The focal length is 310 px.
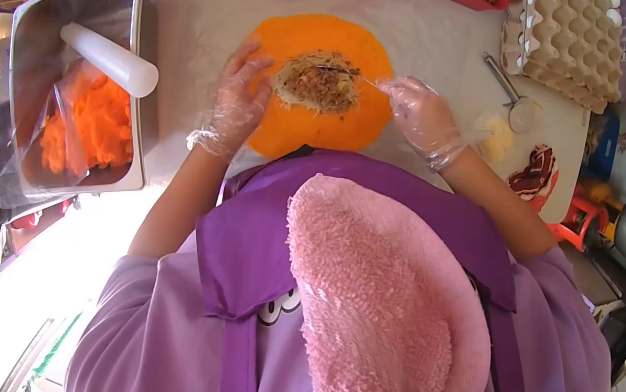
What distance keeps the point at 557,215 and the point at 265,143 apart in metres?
0.707

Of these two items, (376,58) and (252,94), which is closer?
(252,94)

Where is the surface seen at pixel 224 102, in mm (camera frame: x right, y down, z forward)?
(-111, -118, 361)

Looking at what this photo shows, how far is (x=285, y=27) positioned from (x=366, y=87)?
16.3 cm

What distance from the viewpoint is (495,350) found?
138 millimetres

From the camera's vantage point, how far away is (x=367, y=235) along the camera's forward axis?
0.145m

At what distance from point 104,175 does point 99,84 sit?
154mm

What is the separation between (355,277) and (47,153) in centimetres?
48.5

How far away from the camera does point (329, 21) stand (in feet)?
1.436

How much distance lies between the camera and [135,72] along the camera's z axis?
0.847ft

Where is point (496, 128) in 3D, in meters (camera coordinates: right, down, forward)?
(0.327, -0.125, 0.465)

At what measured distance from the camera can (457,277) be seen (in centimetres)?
13.1

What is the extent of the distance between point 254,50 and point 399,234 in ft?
1.098

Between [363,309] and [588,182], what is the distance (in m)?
1.750

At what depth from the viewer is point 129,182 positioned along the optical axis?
1.165 ft

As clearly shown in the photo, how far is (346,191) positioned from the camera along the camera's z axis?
6.62 inches

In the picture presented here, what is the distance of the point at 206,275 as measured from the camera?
0.589ft

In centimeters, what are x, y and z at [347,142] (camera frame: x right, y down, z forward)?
(5.7, -9.0, 50.6)

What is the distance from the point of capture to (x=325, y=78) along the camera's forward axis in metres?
0.422
